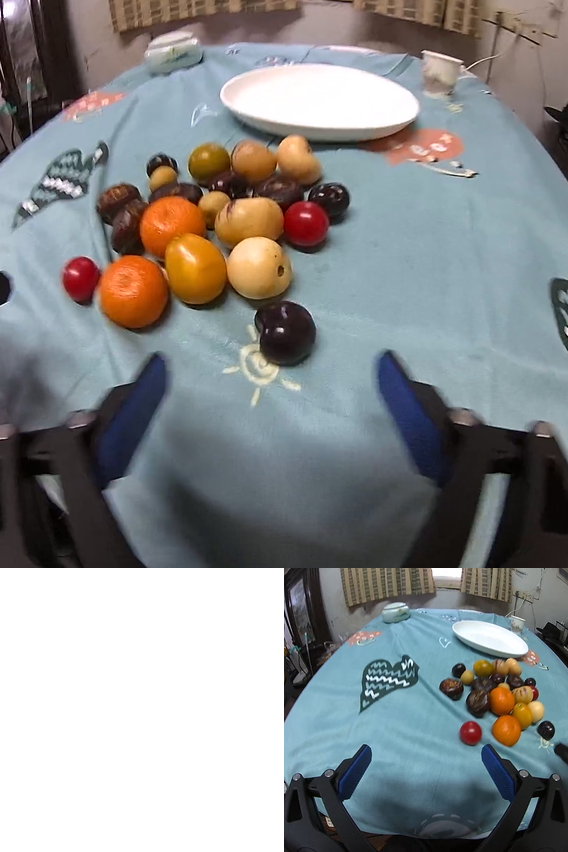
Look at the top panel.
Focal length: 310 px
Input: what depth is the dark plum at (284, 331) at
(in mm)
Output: The dark plum at (284, 331) sits about 154 millimetres away.
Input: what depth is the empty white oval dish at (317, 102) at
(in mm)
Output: The empty white oval dish at (317, 102) sits about 368 millimetres away.
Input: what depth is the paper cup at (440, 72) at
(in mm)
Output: The paper cup at (440, 72) sits about 367 millimetres away.
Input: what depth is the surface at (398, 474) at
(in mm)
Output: The surface at (398, 474) sits about 124 millimetres away.
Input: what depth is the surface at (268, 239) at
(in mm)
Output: The surface at (268, 239) sits about 179 millimetres away.
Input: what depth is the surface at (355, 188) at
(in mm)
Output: The surface at (355, 188) sits about 253 millimetres away.
